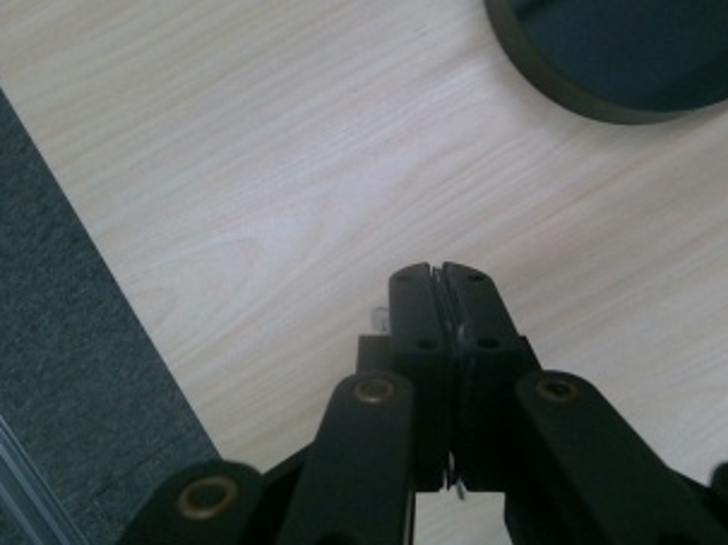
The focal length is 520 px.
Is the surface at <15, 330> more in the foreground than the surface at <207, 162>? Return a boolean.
False
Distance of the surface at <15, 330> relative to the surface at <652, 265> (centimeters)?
102.1
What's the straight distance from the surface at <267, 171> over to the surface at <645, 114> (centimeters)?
17.6
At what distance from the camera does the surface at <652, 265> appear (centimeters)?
25.2
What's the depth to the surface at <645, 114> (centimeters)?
22.6
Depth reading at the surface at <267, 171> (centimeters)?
25.7
